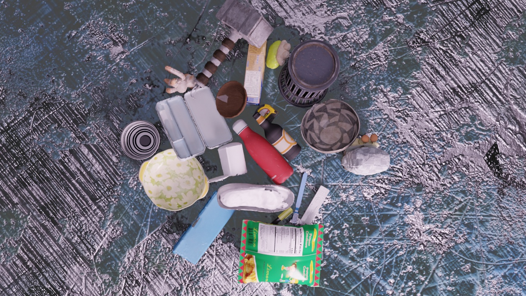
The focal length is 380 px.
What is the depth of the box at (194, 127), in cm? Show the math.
Edges: (175, 95), (200, 154)
Real size across the line of sight ≈ 19.9 cm
Size in pixels = √((200 − 175)² + (154 − 95)²) = 64 px
Distance = focal length × real size / size in pixels = 380 × 19.9 / 64 = 118.2 cm
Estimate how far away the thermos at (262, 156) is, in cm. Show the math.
Edges: (235, 122), (287, 179)
Real size across the line of sight ≈ 24.2 cm
Size in pixels = √((287 − 235)² + (179 − 122)²) = 77 px
Distance = focal length × real size / size in pixels = 380 × 24.2 / 77 = 119.4 cm
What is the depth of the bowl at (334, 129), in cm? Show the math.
Edges: (300, 126), (359, 126)
Real size across the line of sight ≈ 18.4 cm
Size in pixels = 359 − 300 = 59 px
Distance = focal length × real size / size in pixels = 380 × 18.4 / 59 = 118.5 cm
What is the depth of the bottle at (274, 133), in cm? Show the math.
Edges: (259, 108), (294, 158)
Real size across the line of sight ≈ 19.1 cm
Size in pixels = √((294 − 259)² + (158 − 108)²) = 61 px
Distance = focal length × real size / size in pixels = 380 × 19.1 / 61 = 119.0 cm
